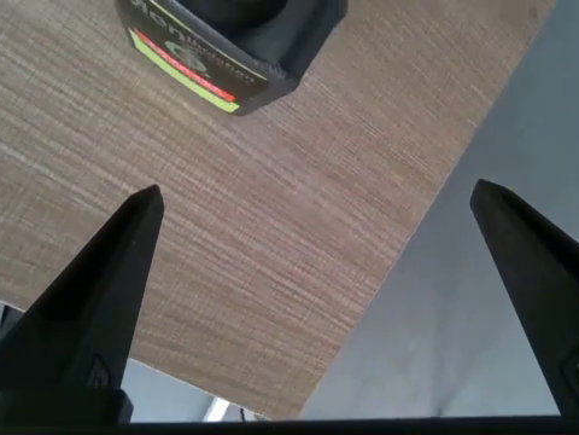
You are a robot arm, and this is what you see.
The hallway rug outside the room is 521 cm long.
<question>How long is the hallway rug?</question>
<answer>The hallway rug is 521 cm long.</answer>
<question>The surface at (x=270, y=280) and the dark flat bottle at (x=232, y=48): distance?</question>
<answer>14.2 centimeters</answer>
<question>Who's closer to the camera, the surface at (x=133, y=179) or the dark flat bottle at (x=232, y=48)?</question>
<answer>The dark flat bottle at (x=232, y=48)</answer>
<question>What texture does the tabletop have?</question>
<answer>Fine streaky wood-grain lines</answer>
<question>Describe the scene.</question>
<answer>Two black gripper fingers are spread open over a brown tabletop with a streaky surface. A dark container with a red and yellow-green striped label is partly visible at the top edge. Beyond the table's edge is a plain grey area.</answer>
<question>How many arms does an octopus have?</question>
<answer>An octopus has eight arms.</answer>
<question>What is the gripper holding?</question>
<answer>Nothing</answer>
